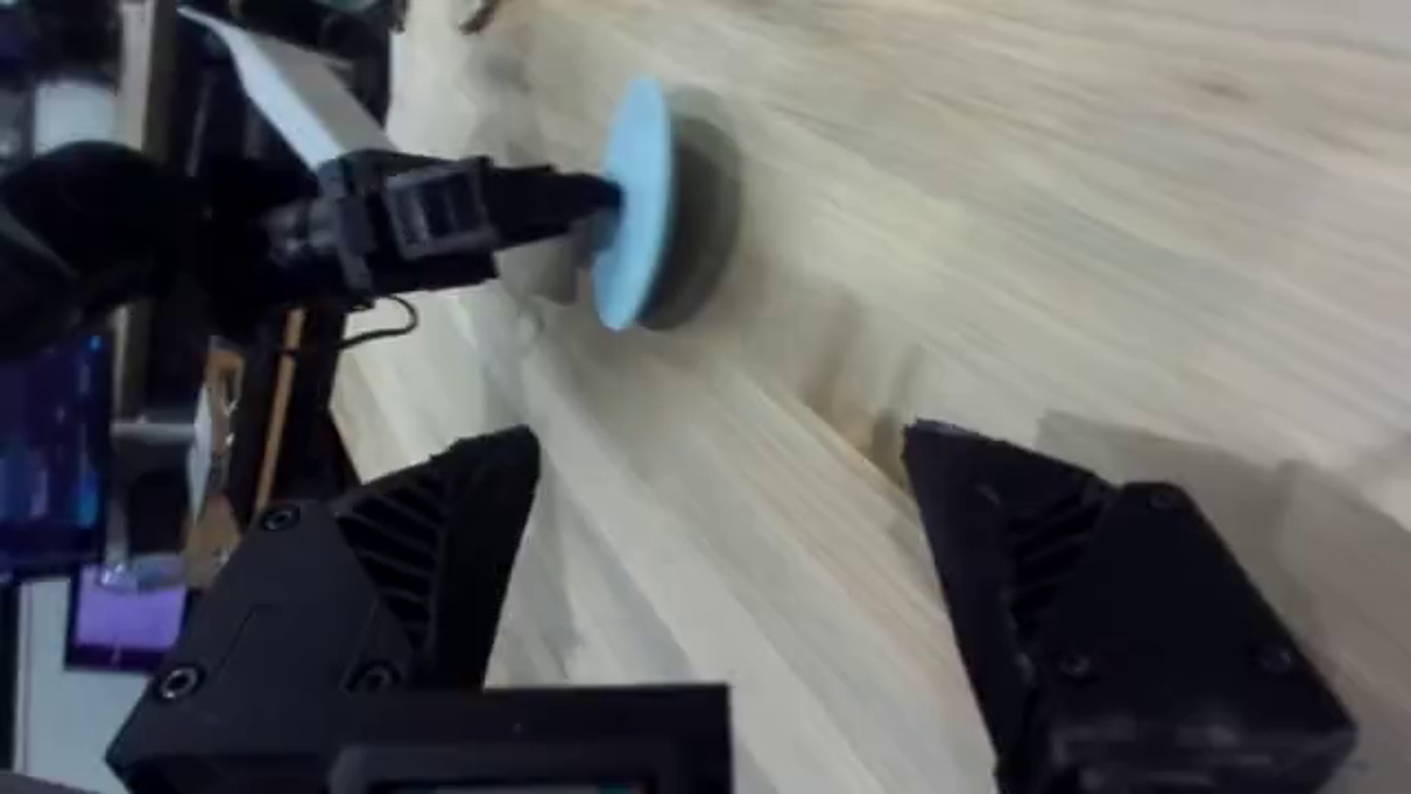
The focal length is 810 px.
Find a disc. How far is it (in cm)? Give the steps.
Pixel: (640, 157)
Edges: (623, 330), (649, 78)
Span in pixels = sqrt((649 - 623)^2 + (330 - 78)^2) = 253 px
True span: about 11.0 cm
Depth = focal length * true span / span in pixels = 810 * 11.0 / 253 = 35.2 cm
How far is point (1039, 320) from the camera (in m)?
0.241
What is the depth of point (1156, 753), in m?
0.110
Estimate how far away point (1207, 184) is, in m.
0.207
